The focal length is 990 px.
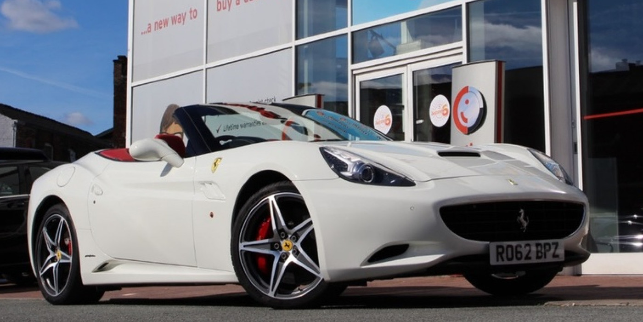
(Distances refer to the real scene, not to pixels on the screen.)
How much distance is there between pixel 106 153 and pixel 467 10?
18.1 ft

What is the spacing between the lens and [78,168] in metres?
6.94

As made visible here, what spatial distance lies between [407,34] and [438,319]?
26.2 feet

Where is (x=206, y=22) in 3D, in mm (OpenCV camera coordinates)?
(-1776, -2139, 15367)

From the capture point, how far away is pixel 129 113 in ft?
55.0

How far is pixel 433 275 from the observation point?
4.84m

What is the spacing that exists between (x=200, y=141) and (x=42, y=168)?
596cm

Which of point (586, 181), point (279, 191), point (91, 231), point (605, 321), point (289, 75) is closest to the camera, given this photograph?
point (605, 321)

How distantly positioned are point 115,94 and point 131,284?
1174 inches

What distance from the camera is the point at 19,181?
437 inches

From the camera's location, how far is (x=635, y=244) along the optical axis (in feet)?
31.6

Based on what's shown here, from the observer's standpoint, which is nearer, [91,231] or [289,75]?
[91,231]

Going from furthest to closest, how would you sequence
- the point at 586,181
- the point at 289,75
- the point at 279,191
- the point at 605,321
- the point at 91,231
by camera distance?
the point at 289,75 > the point at 586,181 > the point at 91,231 > the point at 279,191 > the point at 605,321

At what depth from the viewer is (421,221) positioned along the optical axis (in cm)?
479

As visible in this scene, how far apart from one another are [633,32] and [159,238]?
5.83 m

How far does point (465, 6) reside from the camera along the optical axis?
1113cm

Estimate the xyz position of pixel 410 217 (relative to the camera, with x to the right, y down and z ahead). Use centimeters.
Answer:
(43, 27, 480)

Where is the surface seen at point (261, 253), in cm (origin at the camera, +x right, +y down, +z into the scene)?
(-33, 50, 534)

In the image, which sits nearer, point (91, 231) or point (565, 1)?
point (91, 231)

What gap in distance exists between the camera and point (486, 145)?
6.21 meters

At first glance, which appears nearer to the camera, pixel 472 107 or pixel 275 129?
pixel 275 129

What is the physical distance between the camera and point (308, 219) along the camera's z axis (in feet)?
16.8

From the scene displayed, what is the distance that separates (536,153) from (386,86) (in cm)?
650
